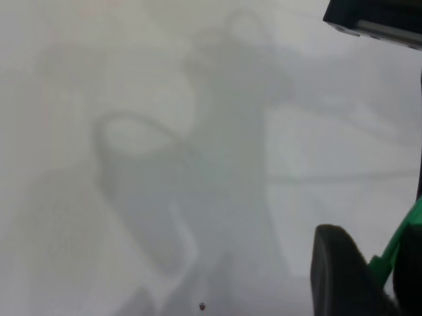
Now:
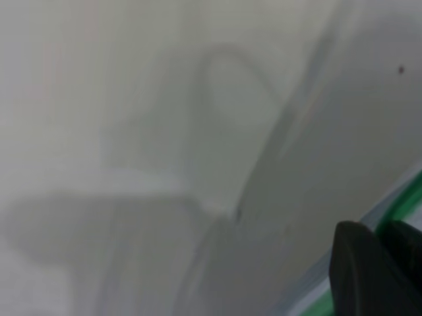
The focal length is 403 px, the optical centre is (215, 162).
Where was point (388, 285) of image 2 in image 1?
on the gripper
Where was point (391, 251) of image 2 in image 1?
on the gripper
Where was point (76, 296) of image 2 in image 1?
out of view
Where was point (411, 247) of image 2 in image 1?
on the gripper
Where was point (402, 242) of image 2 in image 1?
on the gripper
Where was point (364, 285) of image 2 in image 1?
on the gripper
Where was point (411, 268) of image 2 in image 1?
on the gripper
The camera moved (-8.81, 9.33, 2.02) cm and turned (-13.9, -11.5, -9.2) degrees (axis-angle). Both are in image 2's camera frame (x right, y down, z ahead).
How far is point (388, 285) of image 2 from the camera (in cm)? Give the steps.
In image 1: it moves with the camera, so can't triangulate
Depth by eye ~ 9.1 cm
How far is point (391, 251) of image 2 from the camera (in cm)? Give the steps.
In image 1: it moves with the camera, so can't triangulate
Depth by eye ~ 10.9 cm
